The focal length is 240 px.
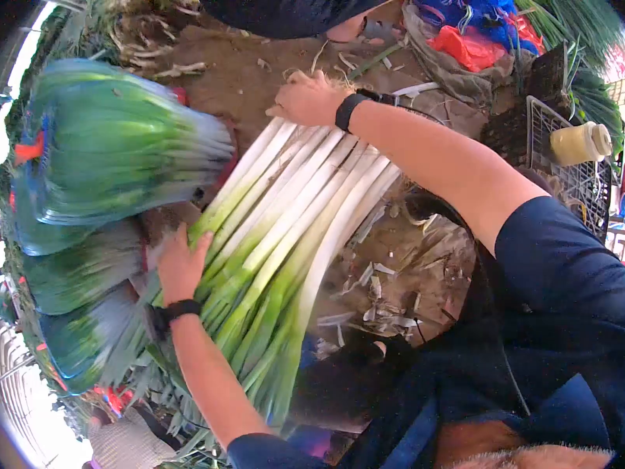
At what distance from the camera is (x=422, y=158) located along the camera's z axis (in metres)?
0.240

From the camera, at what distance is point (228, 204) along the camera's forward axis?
40.6 cm

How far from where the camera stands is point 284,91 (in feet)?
1.208

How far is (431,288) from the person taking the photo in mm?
735

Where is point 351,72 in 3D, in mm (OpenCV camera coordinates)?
(127, -549, 672)

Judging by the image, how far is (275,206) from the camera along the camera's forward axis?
40.7cm

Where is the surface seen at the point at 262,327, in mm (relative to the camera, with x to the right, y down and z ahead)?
(-87, 158, 380)

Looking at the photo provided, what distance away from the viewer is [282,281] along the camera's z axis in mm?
388

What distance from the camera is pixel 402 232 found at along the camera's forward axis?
732mm

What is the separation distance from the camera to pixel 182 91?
733 mm

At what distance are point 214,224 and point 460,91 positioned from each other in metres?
0.830

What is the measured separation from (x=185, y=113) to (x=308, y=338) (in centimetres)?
81.8

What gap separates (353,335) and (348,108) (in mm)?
713

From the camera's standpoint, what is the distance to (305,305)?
37.7 centimetres

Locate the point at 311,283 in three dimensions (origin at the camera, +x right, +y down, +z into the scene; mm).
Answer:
(-1, 77, 375)
